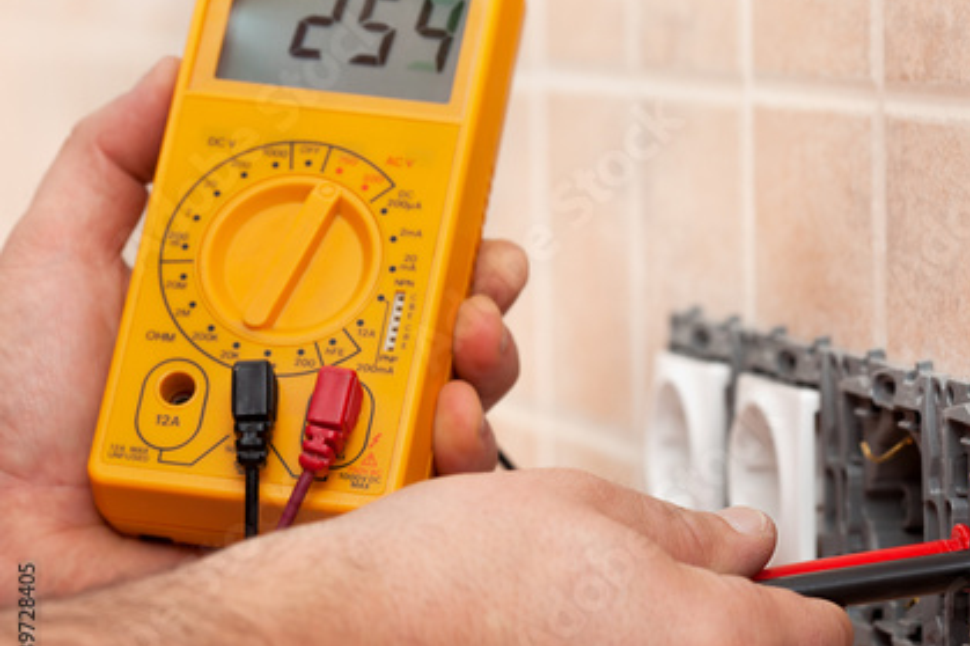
extra camera distance the white socket insert at pixel column 776, row 461 compared to the red probe at pixel column 908, row 570: 3.5 in
the spot at column 56, row 441 distance from lens: 22.1 in
sensor-to-rotary selector dial distance: 20.8 in
3D distance between the white socket insert at pixel column 776, row 461 and the red probe at pixel column 908, row 570: 3.7 in
3D distance between the rotary selector dial at pixel column 278, row 255 and the spot at column 15, row 360: 3.1 in
